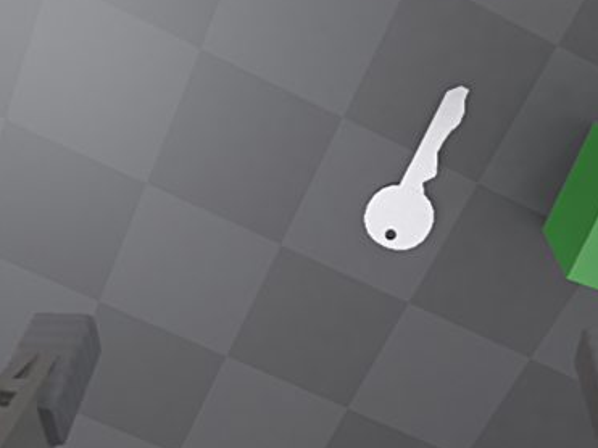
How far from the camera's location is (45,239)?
0.263 m

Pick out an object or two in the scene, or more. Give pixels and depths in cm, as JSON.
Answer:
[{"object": "key", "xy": [408, 194], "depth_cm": 24.3}]

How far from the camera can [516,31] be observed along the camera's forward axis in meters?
0.226

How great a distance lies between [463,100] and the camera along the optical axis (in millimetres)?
232

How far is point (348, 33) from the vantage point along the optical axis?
23.1 centimetres
